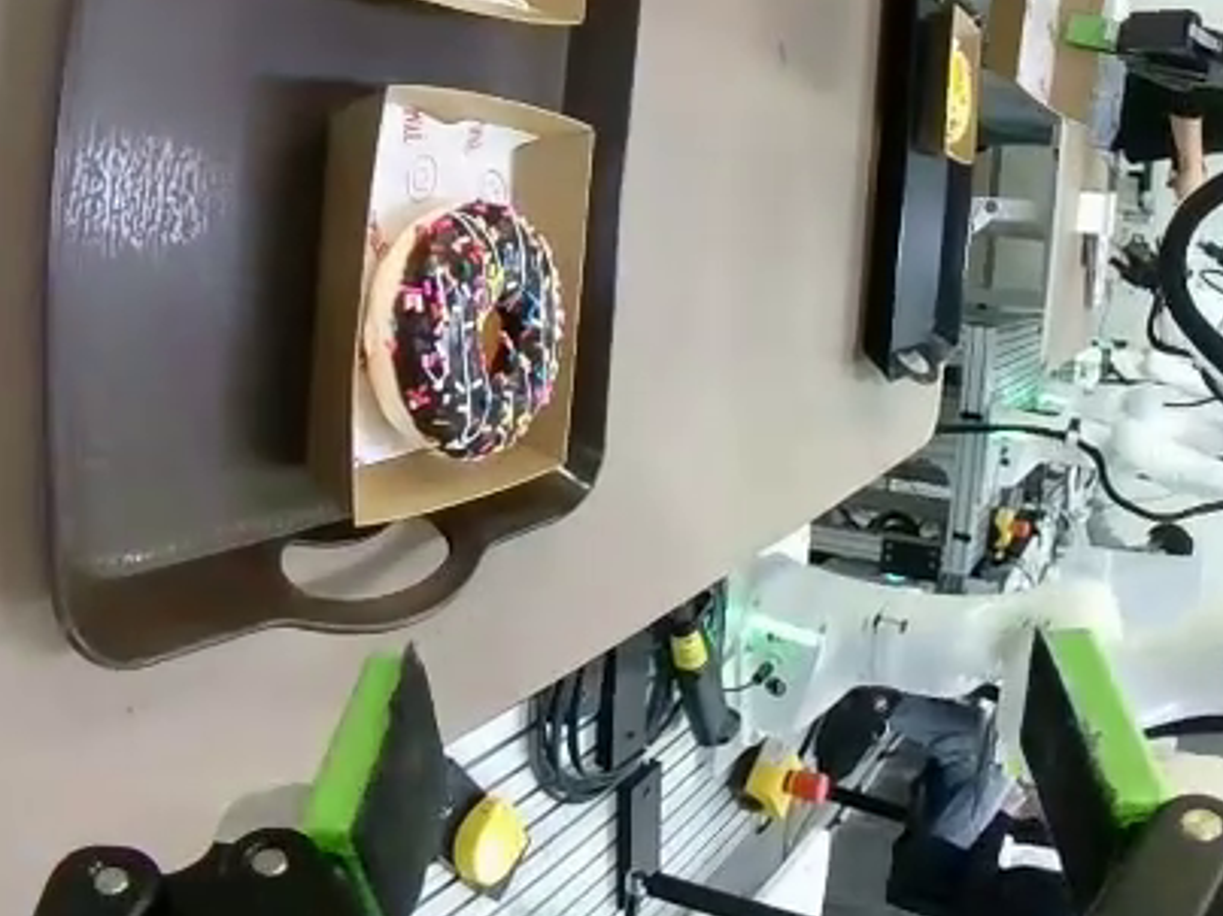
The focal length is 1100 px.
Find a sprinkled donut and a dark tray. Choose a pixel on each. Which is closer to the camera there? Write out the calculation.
Sprinkled donut: pixel (465, 310), depth ≈ 37.8 cm
Dark tray: pixel (216, 50), depth ≈ 30.5 cm
Compare the depths: 30.5 < 37.8
Closer: dark tray
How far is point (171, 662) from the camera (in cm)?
31.0
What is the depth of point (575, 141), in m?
0.444
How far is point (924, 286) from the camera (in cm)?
108.2
